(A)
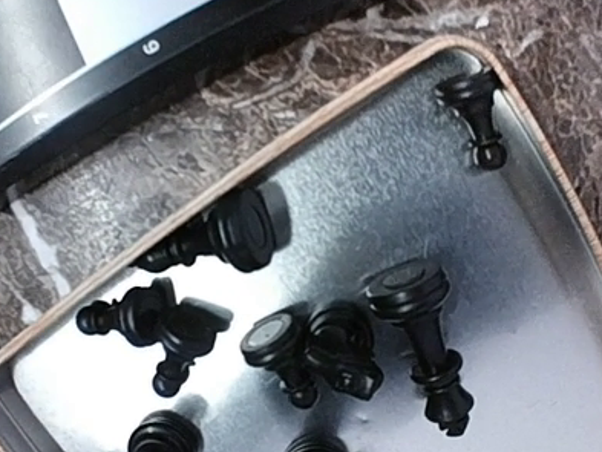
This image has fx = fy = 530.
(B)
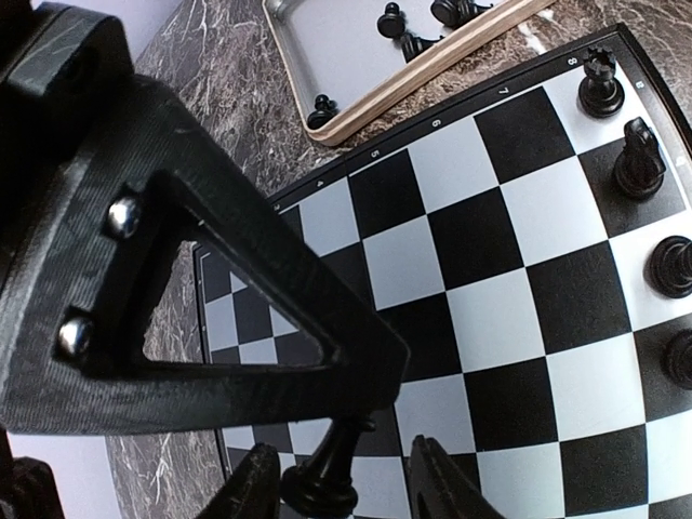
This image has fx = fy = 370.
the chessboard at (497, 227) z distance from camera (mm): 125
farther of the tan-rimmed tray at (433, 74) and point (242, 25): point (242, 25)
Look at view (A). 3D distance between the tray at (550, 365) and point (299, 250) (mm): 77
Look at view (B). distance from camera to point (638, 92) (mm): 92
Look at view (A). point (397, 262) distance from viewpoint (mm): 129
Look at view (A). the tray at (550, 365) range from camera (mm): 131
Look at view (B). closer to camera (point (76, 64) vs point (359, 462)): point (76, 64)
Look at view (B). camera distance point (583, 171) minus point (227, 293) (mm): -113
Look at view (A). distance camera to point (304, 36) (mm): 125
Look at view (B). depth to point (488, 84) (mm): 130
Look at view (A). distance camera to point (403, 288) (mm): 112
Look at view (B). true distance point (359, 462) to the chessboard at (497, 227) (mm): 116
